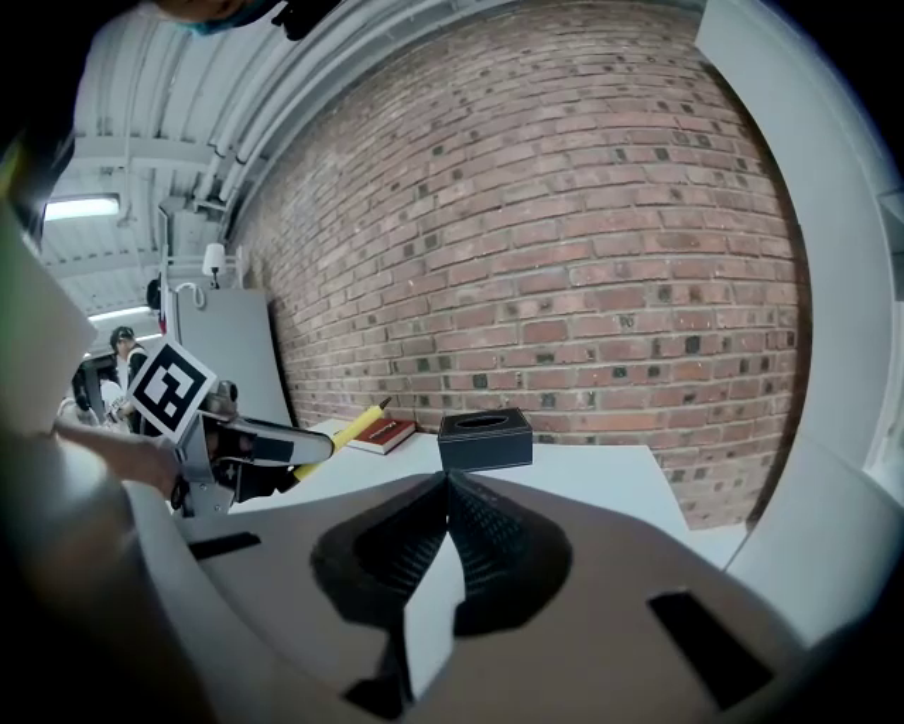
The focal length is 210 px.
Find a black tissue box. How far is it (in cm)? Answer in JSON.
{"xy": [486, 439], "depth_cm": 42.2}
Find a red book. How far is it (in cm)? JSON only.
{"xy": [380, 436], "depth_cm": 61.2}
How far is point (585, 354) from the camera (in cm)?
44.2
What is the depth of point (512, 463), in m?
0.431
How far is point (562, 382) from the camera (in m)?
0.477
